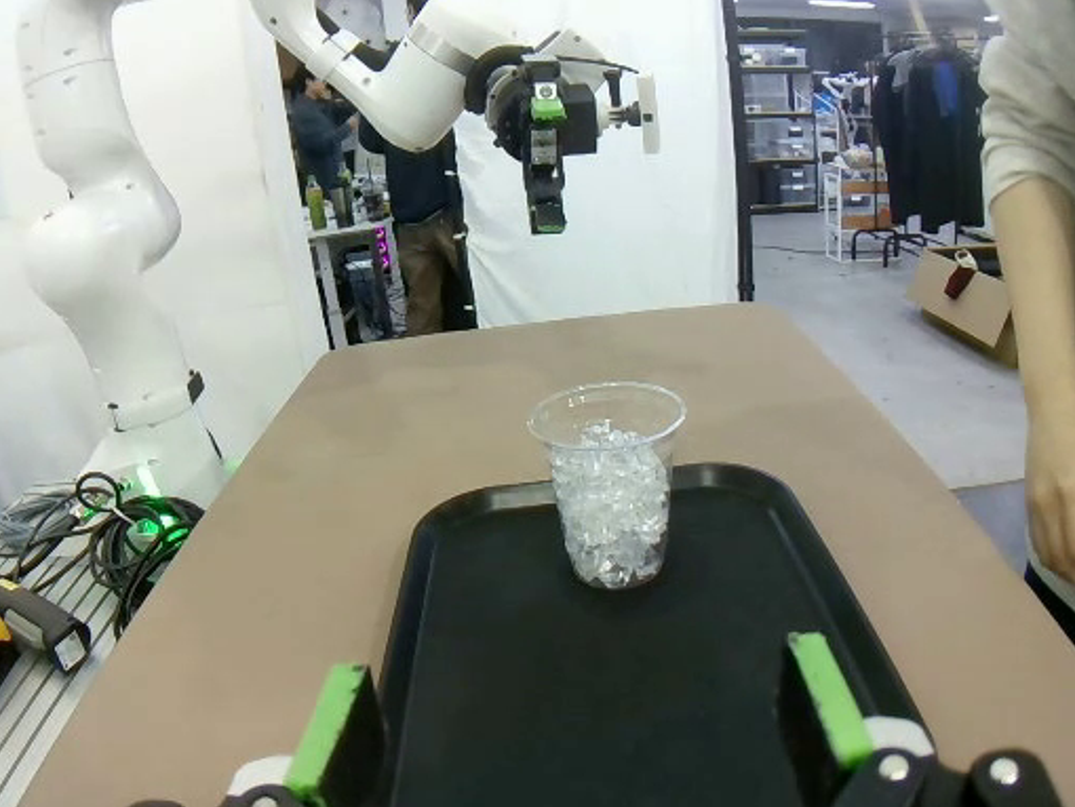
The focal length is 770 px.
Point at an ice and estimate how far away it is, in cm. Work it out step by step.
Location: (610, 481)
Edge pixels: (598, 421), (632, 584)
Size in pixels = sqrt((632 - 598)^2 + (584 - 421)^2) = 167 px
True size: about 9.6 cm
Depth = focal length * true size / size in pixels = 770 * 9.6 / 167 = 44.3 cm
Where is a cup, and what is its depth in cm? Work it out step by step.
Location: (606, 432)
Edge pixels: (582, 580), (612, 382)
Size in pixels = sqrt((612 - 582)^2 + (580 - 382)^2) = 200 px
True size: about 11.7 cm
Depth = focal length * true size / size in pixels = 770 * 11.7 / 200 = 45.0 cm
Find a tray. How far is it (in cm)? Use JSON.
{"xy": [587, 751], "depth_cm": 33.0}
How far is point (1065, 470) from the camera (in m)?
0.36
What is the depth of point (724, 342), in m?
0.80
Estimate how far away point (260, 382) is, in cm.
200.3
